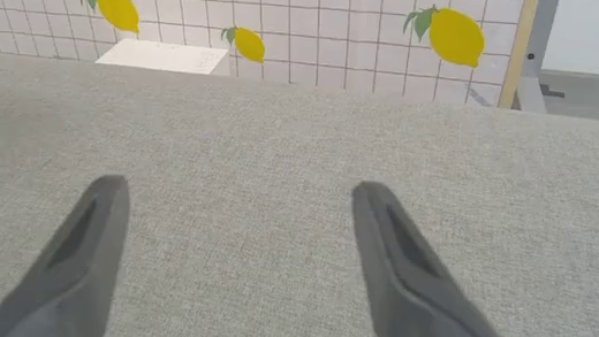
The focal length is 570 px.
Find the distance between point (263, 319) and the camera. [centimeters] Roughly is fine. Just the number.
26
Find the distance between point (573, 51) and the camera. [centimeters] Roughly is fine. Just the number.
105
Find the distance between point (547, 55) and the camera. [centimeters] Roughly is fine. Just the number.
106
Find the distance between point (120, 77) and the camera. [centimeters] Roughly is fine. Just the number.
46
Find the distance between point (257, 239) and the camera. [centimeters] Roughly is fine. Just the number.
30
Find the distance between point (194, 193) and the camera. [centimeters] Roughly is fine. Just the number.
33
